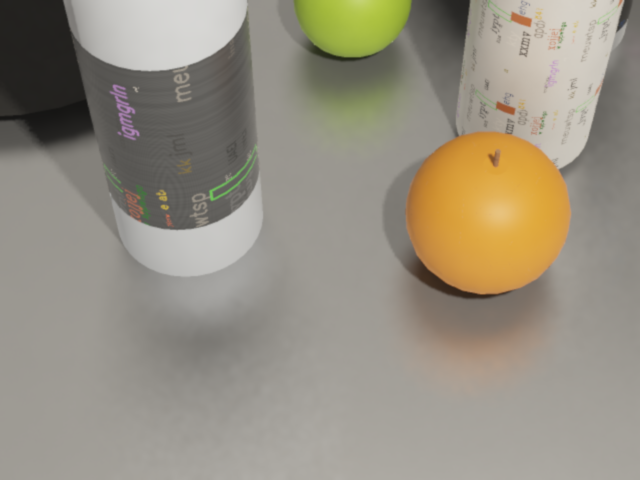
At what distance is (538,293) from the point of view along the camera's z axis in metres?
0.612

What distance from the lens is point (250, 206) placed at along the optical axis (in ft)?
1.985

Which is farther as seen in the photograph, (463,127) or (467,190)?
(463,127)

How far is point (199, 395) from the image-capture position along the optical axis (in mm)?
580

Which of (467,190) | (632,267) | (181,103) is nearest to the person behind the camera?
(181,103)

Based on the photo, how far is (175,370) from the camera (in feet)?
1.927

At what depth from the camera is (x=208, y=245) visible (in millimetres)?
601

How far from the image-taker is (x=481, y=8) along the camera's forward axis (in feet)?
1.905

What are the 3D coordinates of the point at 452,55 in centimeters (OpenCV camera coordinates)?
(7.7, -10.7, 70.7)

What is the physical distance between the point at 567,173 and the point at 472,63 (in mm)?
89

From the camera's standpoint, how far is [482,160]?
568 millimetres

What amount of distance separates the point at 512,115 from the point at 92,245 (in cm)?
22.4

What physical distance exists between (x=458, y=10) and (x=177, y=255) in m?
0.244

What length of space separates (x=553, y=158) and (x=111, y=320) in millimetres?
242

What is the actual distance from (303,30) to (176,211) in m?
0.167

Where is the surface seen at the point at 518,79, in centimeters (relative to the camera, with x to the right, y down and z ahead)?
(9.6, -7.8, 59.2)

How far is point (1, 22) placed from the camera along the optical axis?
0.719m

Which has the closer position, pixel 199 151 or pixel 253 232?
pixel 199 151

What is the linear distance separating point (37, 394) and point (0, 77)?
0.660 ft

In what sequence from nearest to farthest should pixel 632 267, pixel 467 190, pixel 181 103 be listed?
1. pixel 181 103
2. pixel 467 190
3. pixel 632 267

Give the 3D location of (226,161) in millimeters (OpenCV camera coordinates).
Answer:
(-43, -36, 560)

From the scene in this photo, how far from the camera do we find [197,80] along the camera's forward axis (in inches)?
20.00
